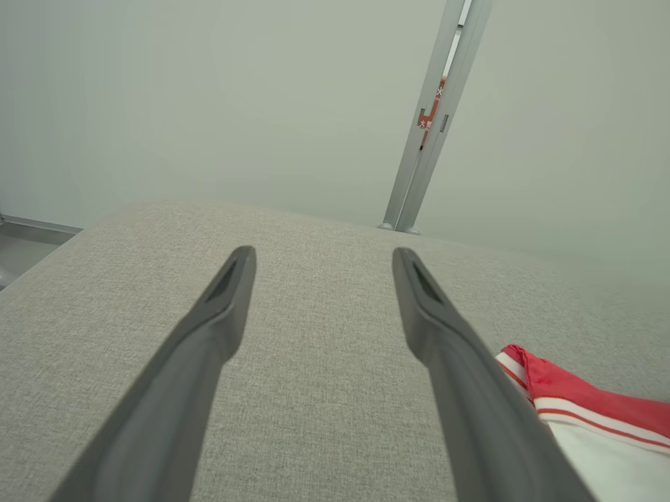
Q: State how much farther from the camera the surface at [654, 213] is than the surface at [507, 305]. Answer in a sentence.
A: The depth offset of the surface at [654, 213] relative to the surface at [507, 305] is 41.4 cm.
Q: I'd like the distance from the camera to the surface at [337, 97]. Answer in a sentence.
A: From the lens, the surface at [337, 97] is about 68.3 cm away.
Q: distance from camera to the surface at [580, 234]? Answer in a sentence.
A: From where the picture was taken, the surface at [580, 234] is about 82.0 cm away.
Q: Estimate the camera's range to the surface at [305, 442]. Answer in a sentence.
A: Measured from the camera, the surface at [305, 442] is 21.3 cm away.
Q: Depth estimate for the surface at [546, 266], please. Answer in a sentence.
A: The estimated depth of the surface at [546, 266] from the camera is 49.9 cm.
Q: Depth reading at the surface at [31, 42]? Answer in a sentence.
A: The camera sees the surface at [31, 42] at a depth of 62.1 cm.
